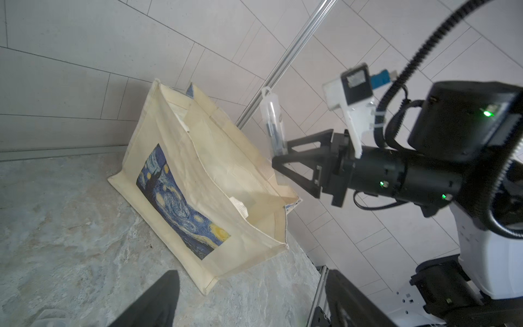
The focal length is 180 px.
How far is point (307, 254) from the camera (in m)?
0.828
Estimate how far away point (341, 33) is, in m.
0.635
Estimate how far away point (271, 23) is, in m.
0.561
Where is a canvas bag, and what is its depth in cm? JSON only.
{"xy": [195, 178], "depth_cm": 29.9}
